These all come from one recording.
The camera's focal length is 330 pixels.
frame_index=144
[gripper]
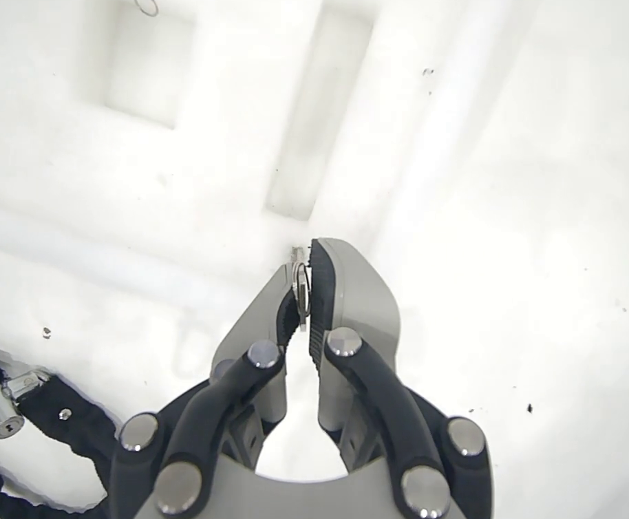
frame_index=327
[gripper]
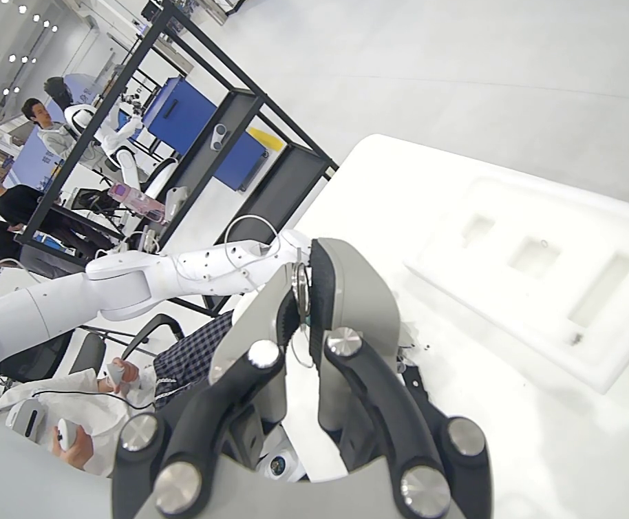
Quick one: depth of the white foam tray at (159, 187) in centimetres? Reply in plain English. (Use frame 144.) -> Depth: 16 cm.
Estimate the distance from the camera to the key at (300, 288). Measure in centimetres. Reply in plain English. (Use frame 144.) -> Close to 11 cm.
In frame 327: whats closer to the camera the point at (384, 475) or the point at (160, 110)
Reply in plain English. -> Looks like the point at (384, 475).
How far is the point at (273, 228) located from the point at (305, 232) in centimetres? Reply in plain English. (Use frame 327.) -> About 47 cm apart.
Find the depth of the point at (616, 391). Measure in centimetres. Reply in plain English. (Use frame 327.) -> 34 cm from the camera.
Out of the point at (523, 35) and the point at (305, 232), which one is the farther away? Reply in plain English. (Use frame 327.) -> Looks like the point at (523, 35).
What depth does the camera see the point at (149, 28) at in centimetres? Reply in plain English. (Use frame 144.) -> Somewhere near 14 cm.
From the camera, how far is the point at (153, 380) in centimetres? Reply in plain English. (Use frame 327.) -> The camera is 97 cm from the point at (153, 380).
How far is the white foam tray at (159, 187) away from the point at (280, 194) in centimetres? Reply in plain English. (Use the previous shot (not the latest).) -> Straight line: 6 cm.
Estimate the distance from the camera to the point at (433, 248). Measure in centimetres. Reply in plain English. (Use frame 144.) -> The camera is 20 cm from the point at (433, 248).
